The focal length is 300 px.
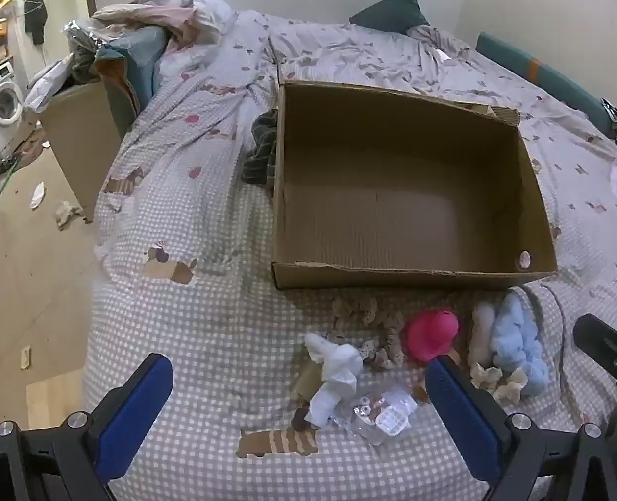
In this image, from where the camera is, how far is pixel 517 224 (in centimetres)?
29.9

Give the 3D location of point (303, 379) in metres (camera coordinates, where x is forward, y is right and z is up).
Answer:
(0.228, -0.004, -0.104)

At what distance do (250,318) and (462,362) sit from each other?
8.02 inches

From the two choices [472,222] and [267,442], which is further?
[472,222]

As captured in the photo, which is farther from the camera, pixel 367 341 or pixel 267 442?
pixel 367 341

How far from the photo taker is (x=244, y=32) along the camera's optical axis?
0.775 meters

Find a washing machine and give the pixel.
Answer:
[0,101]

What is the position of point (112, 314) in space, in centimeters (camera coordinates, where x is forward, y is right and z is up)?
(26.2, -20.3, -6.4)

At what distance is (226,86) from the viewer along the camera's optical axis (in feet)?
1.826

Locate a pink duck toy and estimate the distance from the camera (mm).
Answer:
[430,333], 239 mm

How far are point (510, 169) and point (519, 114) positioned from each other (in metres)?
0.076

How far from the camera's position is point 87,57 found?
489 millimetres

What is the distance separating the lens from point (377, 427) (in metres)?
0.202

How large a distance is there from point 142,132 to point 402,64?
94.7 centimetres

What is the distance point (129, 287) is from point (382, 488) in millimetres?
307

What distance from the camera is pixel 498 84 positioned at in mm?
926

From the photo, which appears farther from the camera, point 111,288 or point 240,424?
point 111,288

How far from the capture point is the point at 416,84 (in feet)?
2.541

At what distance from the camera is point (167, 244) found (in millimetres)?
317

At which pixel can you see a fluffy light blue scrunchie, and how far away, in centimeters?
[518,341], 20.8 centimeters
